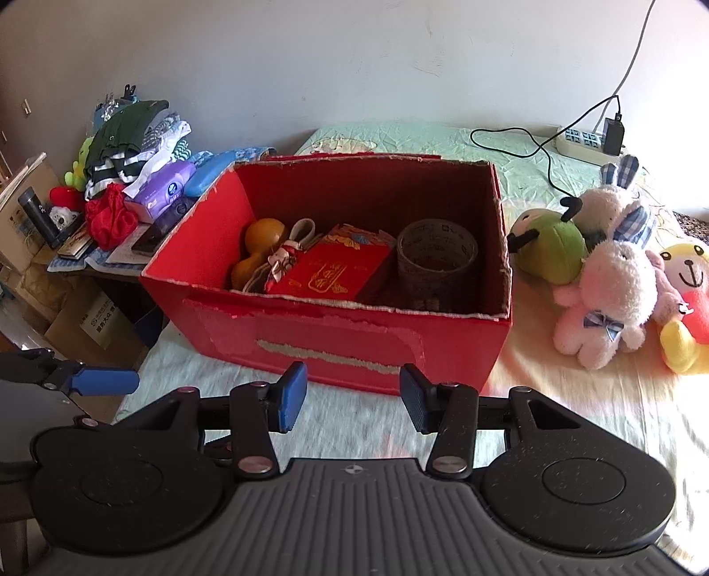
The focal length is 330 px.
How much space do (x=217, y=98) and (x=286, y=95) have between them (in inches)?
8.11

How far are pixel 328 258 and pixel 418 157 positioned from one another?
140 mm

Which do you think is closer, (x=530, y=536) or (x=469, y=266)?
(x=530, y=536)

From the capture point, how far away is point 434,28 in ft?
1.60

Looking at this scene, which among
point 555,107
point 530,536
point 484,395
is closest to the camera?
point 530,536

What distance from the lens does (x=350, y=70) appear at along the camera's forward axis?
603mm

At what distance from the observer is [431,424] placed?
92mm

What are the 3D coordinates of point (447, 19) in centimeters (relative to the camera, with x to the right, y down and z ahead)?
(17.8, -51.8, 46.5)

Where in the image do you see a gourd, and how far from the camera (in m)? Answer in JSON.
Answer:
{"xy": [262, 242], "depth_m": 0.380}

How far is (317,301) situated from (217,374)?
0.633ft

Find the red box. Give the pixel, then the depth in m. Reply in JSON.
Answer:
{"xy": [337, 341], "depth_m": 0.228}

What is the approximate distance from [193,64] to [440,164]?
29.69 inches

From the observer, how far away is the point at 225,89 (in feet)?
2.25

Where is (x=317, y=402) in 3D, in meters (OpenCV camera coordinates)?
(-0.034, 0.106, 0.290)

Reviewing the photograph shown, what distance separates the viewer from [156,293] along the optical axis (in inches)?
9.94

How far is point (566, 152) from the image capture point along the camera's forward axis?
0.52 meters

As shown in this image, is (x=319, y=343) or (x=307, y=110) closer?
(x=319, y=343)

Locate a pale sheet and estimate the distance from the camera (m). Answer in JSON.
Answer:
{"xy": [602, 395], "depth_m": 0.242}

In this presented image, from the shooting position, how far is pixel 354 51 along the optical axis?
22.32 inches

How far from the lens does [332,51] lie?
1.887 ft
